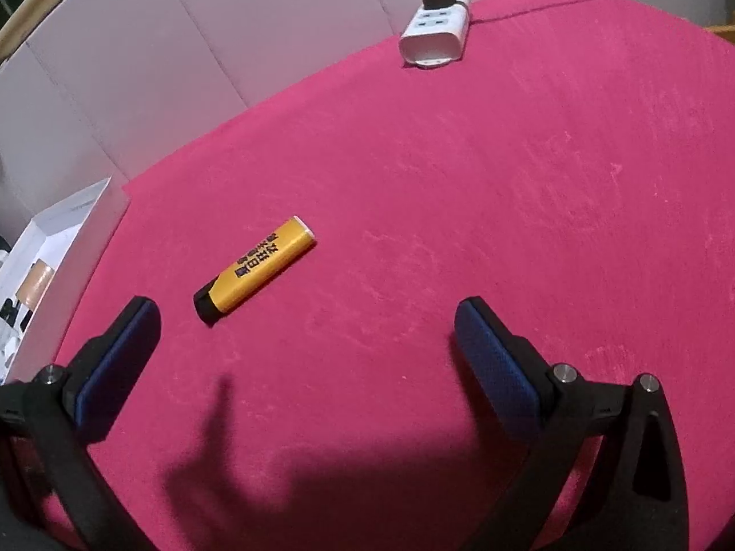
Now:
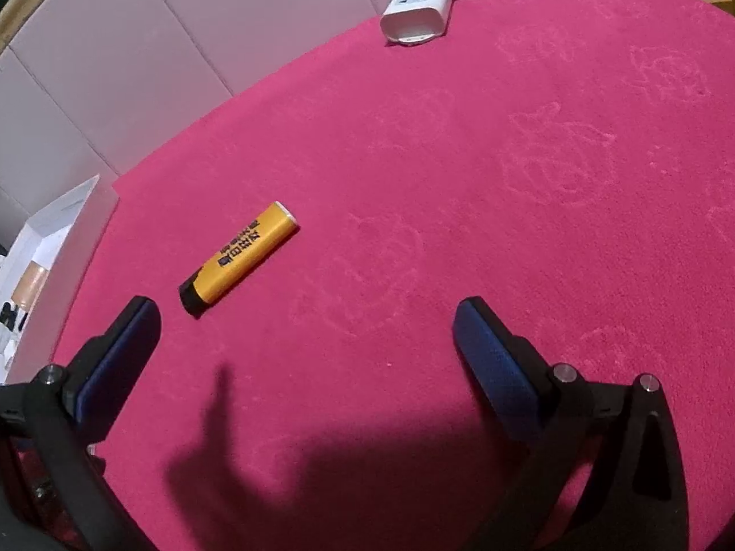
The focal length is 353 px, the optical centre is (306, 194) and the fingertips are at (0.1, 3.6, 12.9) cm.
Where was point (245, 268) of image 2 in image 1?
[261, 280]
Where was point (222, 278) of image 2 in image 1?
[239, 289]
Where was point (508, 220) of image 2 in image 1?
[519, 243]
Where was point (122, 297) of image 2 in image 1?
[124, 297]
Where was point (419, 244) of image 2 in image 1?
[434, 264]
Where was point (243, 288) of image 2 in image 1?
[259, 299]
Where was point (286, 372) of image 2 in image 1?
[301, 383]
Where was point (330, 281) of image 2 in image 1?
[347, 296]
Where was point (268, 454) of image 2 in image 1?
[282, 461]
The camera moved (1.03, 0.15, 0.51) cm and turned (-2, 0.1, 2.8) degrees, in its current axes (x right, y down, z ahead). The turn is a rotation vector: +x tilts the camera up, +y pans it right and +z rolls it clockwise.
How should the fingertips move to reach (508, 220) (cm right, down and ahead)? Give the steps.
Same point in image 1: (519, 243)
Lens distortion: too large to triangulate
Estimated depth ≈ 12.9 cm
Right of the camera ≈ 8.4 cm
Down from the camera ≈ 1.1 cm
Offset = (right, down, depth) − fingertips = (8.4, 1.1, 12.9) − (0.1, 3.6, 12.9) = (8.3, -2.5, 0.0) cm
Between the fingers? no
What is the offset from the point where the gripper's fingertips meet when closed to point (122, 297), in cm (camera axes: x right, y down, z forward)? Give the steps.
Same point in image 1: (124, 297)
Lens distortion: too large to triangulate
Estimated depth ≈ 23.7 cm
Right of the camera ≈ -14.2 cm
Down from the camera ≈ 7.9 cm
Offset = (right, down, depth) − fingertips = (-14.2, 7.9, 23.7) − (0.1, 3.6, 12.9) = (-14.3, 4.3, 10.8) cm
Between the fingers? no
